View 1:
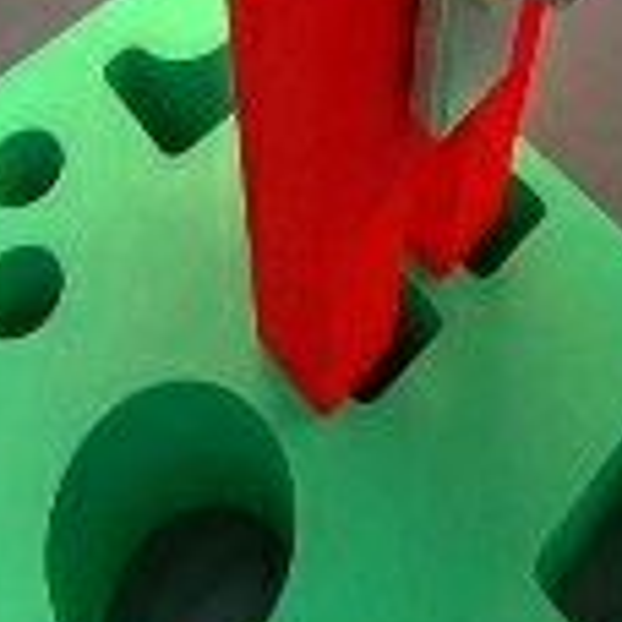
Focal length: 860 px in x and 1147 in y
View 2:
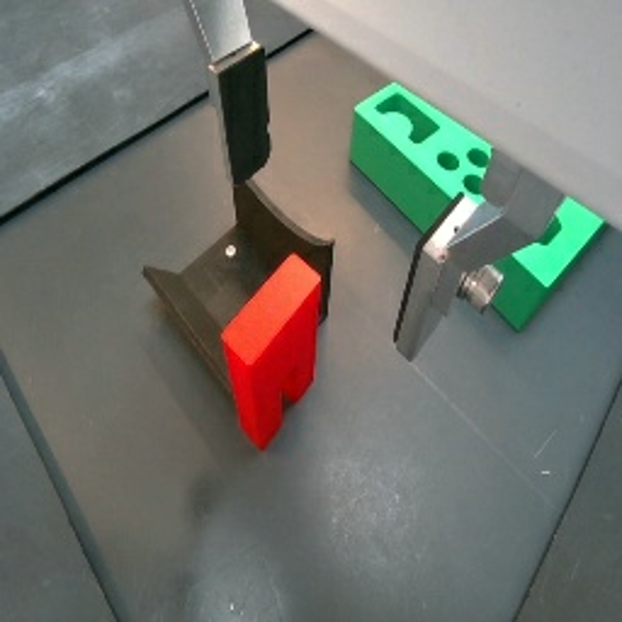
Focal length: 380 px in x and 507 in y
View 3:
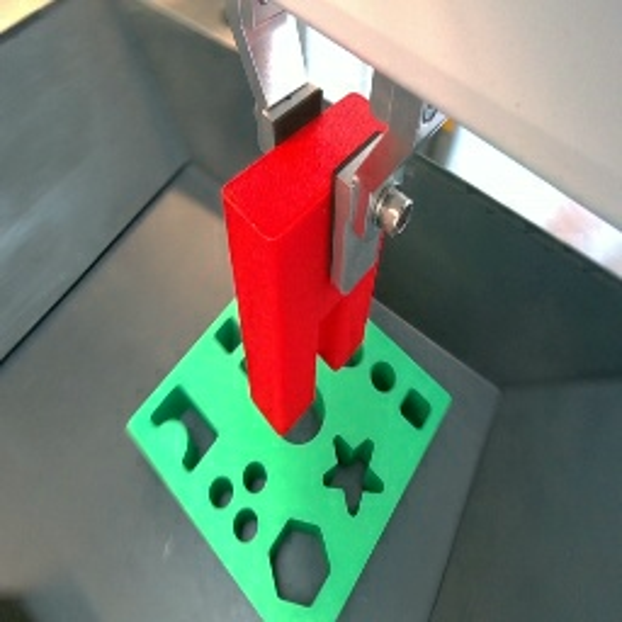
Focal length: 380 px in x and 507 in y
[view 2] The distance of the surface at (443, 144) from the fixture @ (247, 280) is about 21.9 cm.
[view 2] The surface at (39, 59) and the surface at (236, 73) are 38.3 cm apart.
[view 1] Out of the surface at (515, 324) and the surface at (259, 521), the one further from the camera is the surface at (259, 521).
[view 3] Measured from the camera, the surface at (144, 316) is 46.7 cm away.
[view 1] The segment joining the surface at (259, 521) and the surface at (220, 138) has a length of 7.8 cm.
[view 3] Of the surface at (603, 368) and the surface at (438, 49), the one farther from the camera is the surface at (603, 368).
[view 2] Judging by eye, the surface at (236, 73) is 14.5 cm from the camera.
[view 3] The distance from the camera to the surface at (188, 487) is 34.3 cm.
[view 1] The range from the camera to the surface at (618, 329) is 20.1 cm.
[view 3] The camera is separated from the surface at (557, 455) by 35.1 cm.
